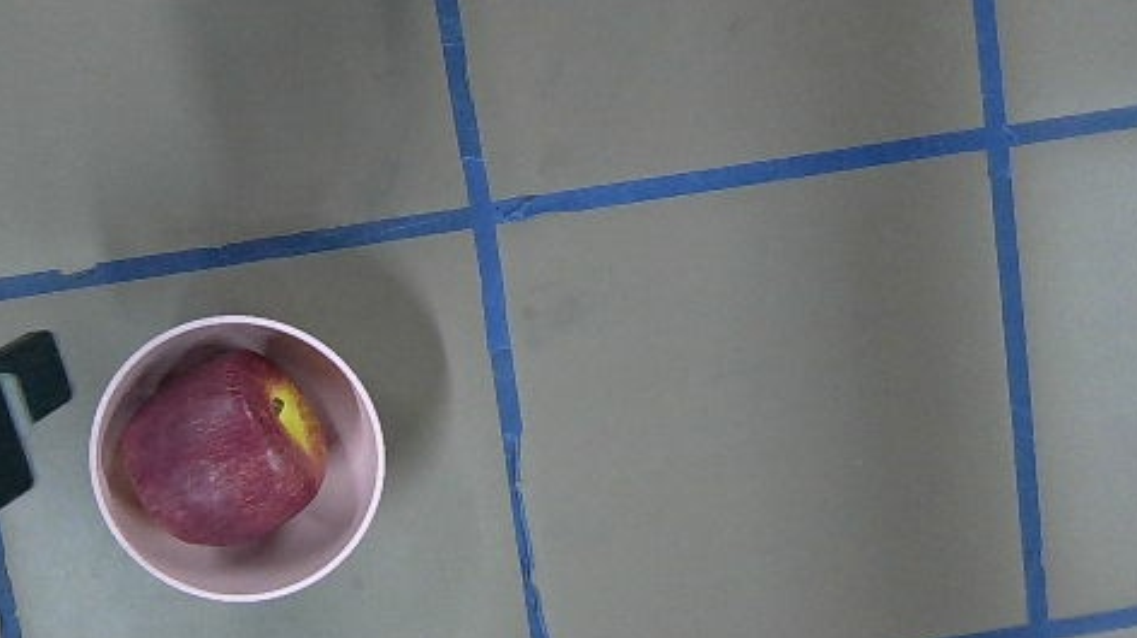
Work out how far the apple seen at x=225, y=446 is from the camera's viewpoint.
44.9 cm.
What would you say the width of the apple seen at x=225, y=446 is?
7.7 cm.
